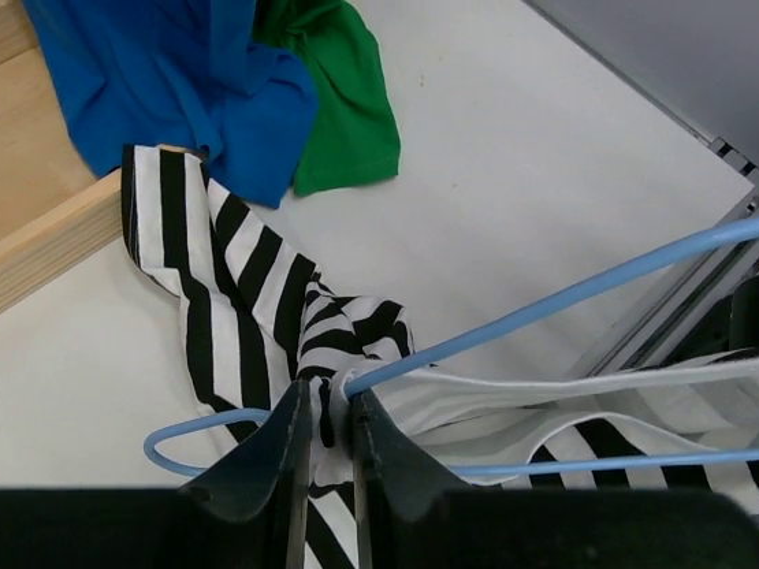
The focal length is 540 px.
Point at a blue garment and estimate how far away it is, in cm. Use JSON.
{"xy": [147, 71], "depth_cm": 45.6}
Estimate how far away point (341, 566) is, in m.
0.36
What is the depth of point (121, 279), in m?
0.43
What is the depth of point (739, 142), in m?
0.57
